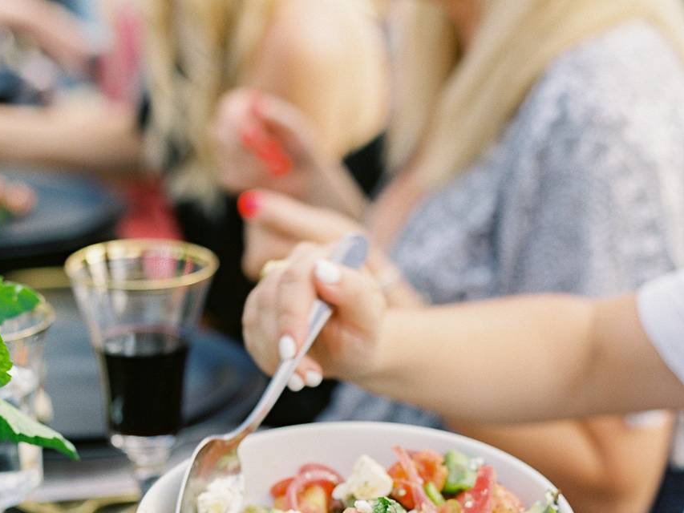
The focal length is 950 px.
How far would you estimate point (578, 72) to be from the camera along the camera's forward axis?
3.88 feet

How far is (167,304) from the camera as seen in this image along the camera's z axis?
0.79 m

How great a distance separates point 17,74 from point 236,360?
1.98 m

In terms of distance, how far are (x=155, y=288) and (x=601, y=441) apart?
0.61m

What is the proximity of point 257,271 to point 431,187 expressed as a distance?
0.34 meters

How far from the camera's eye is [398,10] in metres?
1.89

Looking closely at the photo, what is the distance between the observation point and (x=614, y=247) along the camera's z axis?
43.9 inches

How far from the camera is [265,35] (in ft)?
6.17

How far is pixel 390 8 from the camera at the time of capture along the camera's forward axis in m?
2.47

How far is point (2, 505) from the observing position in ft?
2.28

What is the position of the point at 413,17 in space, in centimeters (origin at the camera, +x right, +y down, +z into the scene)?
(12, -42, 166)

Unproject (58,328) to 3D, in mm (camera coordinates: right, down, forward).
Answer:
(-355, 90, 1190)

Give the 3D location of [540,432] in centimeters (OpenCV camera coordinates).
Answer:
(23, 20, 111)

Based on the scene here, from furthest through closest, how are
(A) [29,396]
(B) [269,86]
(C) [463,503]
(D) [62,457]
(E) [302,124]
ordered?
(B) [269,86], (E) [302,124], (D) [62,457], (A) [29,396], (C) [463,503]

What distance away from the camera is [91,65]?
3137 mm

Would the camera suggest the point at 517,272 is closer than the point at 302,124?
Yes

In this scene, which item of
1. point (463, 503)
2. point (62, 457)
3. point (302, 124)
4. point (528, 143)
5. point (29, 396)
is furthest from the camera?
point (302, 124)

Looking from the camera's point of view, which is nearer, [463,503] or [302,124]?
[463,503]

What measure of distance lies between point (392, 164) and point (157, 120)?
0.72 m

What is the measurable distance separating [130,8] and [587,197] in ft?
7.22

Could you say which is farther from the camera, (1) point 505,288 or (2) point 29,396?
(1) point 505,288

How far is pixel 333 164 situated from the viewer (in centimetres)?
172

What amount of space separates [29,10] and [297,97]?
1.67 metres
